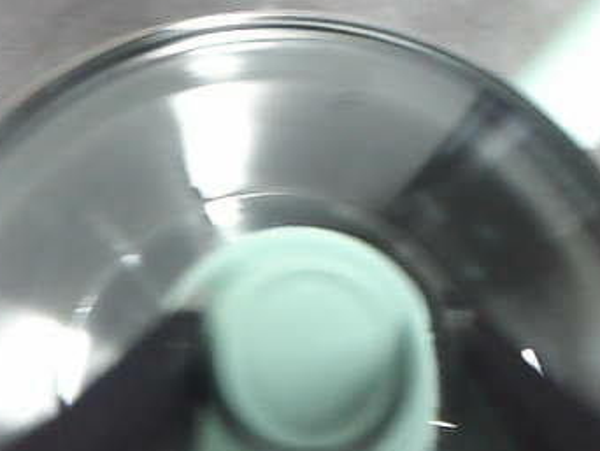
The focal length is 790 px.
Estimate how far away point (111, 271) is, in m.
0.195
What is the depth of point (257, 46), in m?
0.175
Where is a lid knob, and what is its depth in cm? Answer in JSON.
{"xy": [314, 360], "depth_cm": 11.0}
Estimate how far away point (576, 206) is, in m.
0.171
